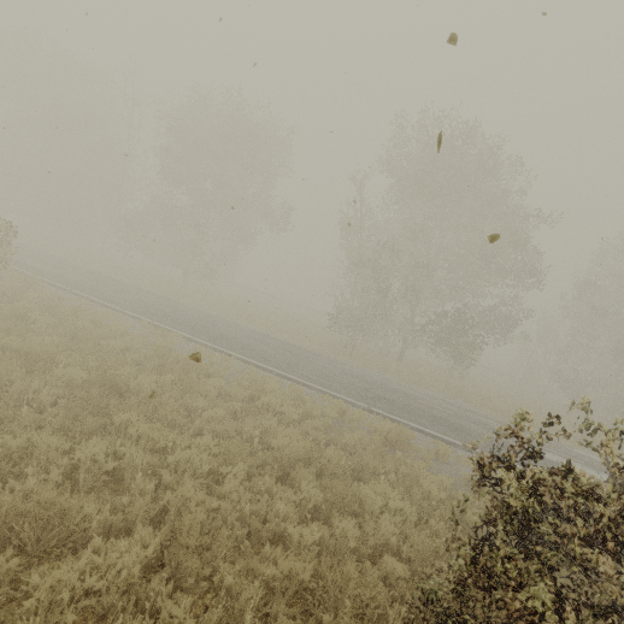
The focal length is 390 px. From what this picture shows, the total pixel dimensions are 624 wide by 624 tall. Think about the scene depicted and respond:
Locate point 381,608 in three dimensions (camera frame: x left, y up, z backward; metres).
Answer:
(-0.87, -3.66, -4.82)

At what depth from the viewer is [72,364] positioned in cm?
863

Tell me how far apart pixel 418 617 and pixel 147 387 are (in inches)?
261

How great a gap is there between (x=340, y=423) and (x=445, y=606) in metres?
7.15

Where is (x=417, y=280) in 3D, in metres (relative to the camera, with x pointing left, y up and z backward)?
(-6.71, 2.02, -24.00)

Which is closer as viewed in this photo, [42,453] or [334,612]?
[334,612]

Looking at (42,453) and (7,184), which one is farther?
(7,184)

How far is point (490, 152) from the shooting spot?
23076mm

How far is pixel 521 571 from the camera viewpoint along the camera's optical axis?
3.25 meters

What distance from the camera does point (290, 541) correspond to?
5.57 meters

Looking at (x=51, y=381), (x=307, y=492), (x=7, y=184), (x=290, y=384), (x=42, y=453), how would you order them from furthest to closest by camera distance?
(x=7, y=184)
(x=290, y=384)
(x=51, y=381)
(x=307, y=492)
(x=42, y=453)

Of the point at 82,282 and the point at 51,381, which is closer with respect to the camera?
the point at 51,381

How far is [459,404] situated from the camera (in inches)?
750

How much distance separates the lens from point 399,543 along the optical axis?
616cm

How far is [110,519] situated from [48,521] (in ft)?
2.28

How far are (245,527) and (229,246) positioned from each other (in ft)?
113

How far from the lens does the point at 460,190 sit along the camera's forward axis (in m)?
23.9

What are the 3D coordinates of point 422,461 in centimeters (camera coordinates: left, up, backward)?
(-274, -369, -947)

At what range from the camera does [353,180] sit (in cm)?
2259

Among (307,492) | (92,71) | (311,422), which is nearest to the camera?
(307,492)
